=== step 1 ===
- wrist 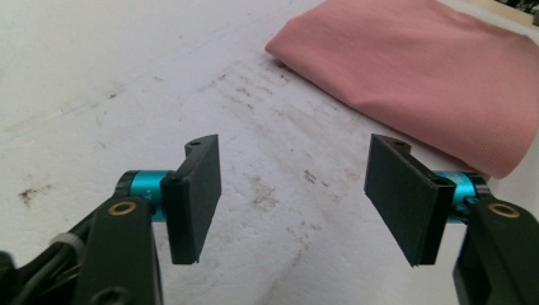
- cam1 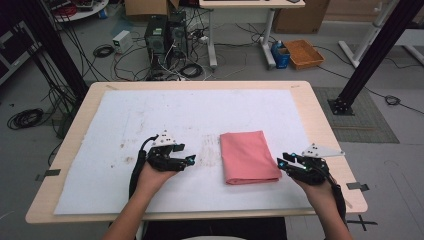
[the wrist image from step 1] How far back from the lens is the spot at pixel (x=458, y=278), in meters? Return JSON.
{"value_m": 0.07}
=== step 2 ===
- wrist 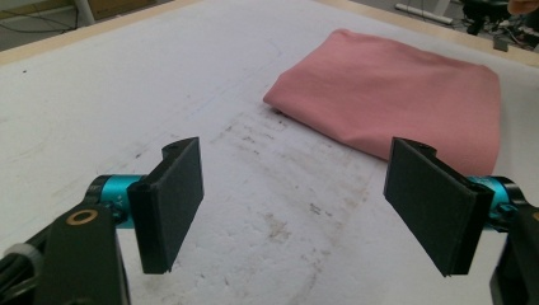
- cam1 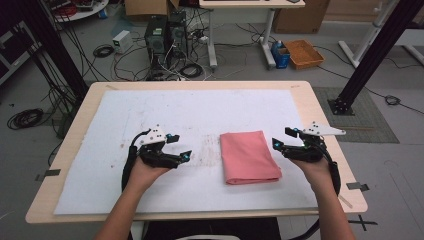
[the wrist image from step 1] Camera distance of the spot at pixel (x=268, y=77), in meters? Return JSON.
{"value_m": 0.22}
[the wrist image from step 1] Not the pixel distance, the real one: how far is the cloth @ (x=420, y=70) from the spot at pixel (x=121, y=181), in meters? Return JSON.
{"value_m": 0.22}
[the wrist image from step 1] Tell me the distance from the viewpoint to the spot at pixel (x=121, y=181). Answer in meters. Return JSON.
{"value_m": 0.08}
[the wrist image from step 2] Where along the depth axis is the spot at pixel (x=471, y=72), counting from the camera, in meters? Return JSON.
{"value_m": 0.29}
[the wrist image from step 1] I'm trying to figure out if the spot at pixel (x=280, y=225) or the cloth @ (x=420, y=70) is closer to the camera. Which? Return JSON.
{"value": "spot at pixel (x=280, y=225)"}
